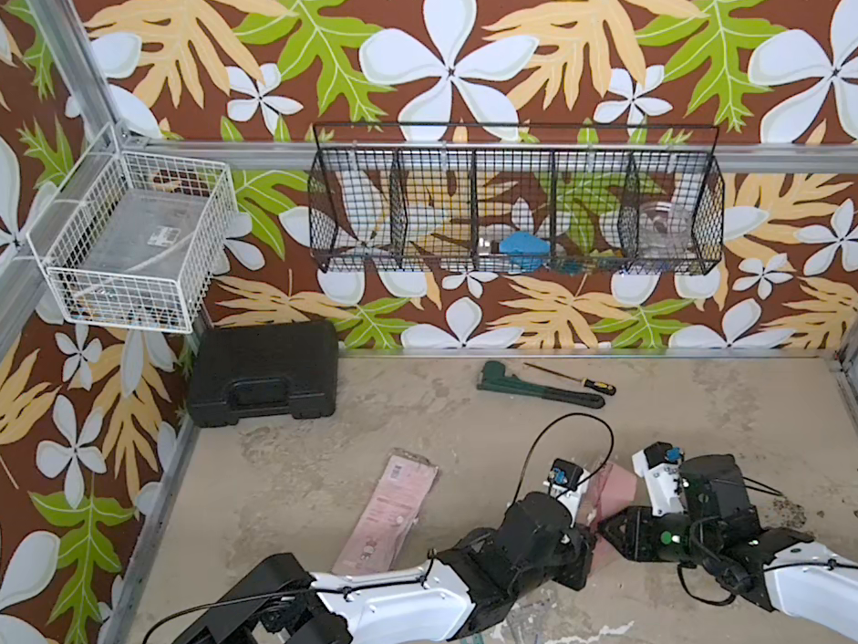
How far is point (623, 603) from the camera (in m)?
0.933
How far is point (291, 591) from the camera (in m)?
0.516
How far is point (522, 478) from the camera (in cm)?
67.8
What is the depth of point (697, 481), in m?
0.720
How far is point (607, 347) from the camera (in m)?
1.270
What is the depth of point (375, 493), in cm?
103.8
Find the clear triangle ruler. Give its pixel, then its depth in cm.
(528, 625), 91.0 cm
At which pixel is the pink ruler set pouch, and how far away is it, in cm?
(380, 534), 98.5 cm
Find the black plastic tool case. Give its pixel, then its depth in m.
(279, 369), 1.188 m
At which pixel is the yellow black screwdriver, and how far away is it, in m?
(607, 389), 1.161 m
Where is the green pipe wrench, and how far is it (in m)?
(496, 376), 1.179 m
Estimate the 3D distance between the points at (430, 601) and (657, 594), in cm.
45.1
